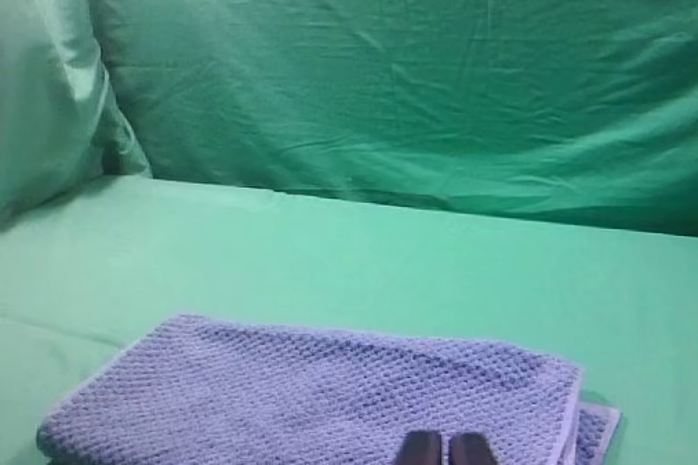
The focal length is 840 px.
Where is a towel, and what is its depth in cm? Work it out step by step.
Position in the image: (265, 422)
Edge pixels: (56, 407), (603, 454)
Size in pixels = √((603 − 56)² + (454 − 407)²) = 549 px
Physical size ≈ 36.5 cm
Distance = focal length × physical size ÷ size in pixels = 840 × 36.5 ÷ 549 = 55.8 cm
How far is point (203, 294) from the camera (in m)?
0.77
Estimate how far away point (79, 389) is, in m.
0.59
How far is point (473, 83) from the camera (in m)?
0.85
